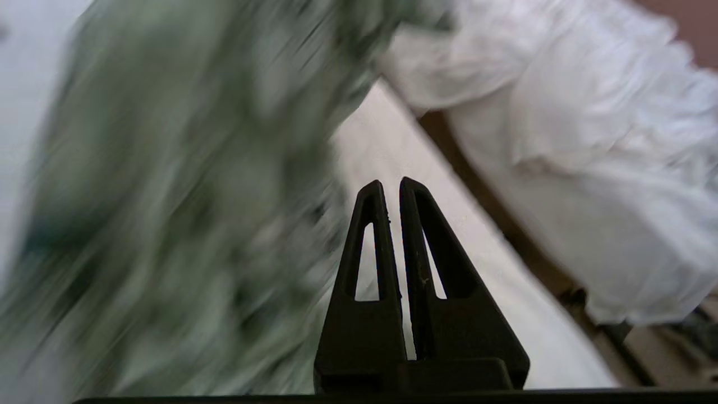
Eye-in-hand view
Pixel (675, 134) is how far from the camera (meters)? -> About 0.860 meters
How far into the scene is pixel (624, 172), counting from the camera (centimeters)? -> About 82.6 centimeters
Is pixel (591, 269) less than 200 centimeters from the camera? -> Yes
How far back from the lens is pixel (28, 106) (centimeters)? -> About 44.4 centimeters
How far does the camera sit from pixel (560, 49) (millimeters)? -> About 932 millimeters
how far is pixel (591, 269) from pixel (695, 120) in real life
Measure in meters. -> About 0.458 meters
